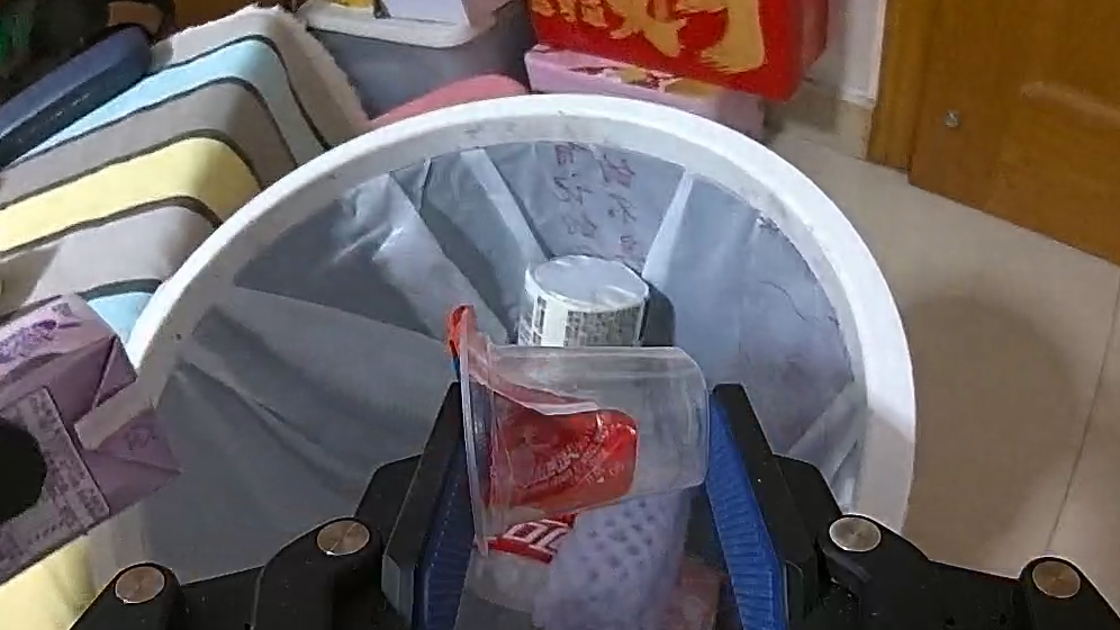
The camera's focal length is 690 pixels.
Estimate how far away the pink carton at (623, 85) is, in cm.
96.4
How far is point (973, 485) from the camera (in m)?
0.593
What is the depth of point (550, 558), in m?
0.223
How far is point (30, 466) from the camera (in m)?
0.093
